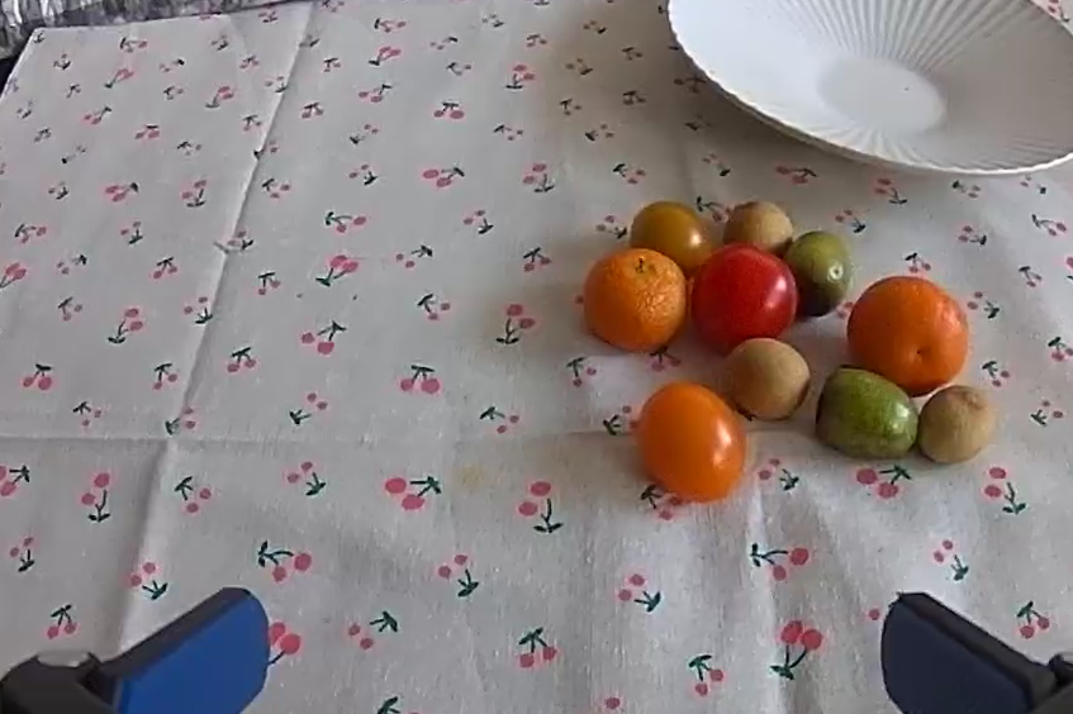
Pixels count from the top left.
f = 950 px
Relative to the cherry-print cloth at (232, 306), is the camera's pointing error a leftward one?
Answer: no
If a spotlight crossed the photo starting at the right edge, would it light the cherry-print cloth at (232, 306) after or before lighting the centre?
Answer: after
